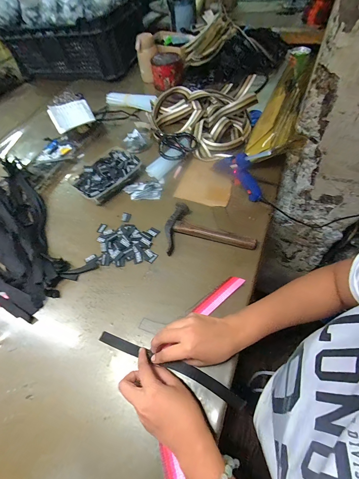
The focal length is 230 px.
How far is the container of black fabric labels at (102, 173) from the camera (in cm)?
59.2
